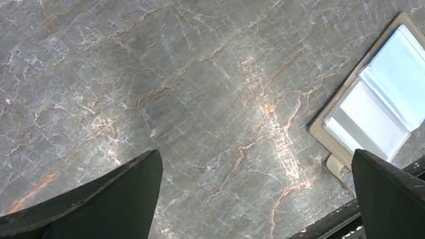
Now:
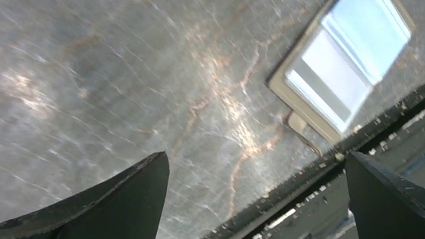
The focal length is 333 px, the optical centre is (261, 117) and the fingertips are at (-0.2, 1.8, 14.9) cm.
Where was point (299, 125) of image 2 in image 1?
[337, 167]
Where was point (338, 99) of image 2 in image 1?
[375, 144]
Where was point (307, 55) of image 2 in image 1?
[345, 104]
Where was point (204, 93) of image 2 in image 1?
[251, 135]
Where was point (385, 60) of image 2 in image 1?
[423, 109]
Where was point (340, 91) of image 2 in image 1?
[376, 137]
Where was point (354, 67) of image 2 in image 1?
[390, 115]
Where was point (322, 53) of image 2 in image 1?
[359, 102]
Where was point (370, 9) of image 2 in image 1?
[406, 62]
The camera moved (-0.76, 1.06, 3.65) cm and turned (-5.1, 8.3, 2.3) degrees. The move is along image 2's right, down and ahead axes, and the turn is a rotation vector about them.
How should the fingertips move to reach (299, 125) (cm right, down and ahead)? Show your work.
Match in image 1: (337, 167)
Lens distortion: small, but there's too little parallax to triangulate reliably
Estimated depth ≈ 32.1 cm
Right of the camera = (x - centre x) * depth / focal length = (299 - 261) * 32.1 / 333 = 3.7 cm
Down from the camera = (y - centre y) * depth / focal length = (125 - 117) * 32.1 / 333 = 0.8 cm
Offset = (right, down, depth) - fingertips = (3.7, 0.8, 32.1) - (-0.2, 1.8, 14.9) = (3.9, -1.0, 17.2) cm
Between the fingers? no
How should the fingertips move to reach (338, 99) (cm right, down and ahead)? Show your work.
Match in image 1: (375, 144)
Lens distortion: small
Corrected for the turn = (375, 144) rotated by (5.1, -8.3, -2.3) degrees = (323, 110)
Disparity in x = 323 - 338 = -15 px
Pixels from centre = 323 - 261 = 62 px
Depth = (focal length * move right - pixels from centre * move ahead) / disparity = (333 * (-0.76) - 62 * 3.65) / (-15) = (-253.08 - 226.3) / (-15) = -479.38 / (-15) = 32.0 cm
Right of the camera = (x - centre x) * depth / focal length = (338 - 261) * 32.0 / 333 = 7.4 cm
Down from the camera = (y - centre y) * depth / focal length = (99 - 117) * 32.0 / 333 = -1.7 cm
Offset = (right, down, depth) - fingertips = (7.4, -1.7, 32.0) - (-0.2, 1.8, 14.9) = (7.6, -3.5, 17.1) cm
Between the fingers? no
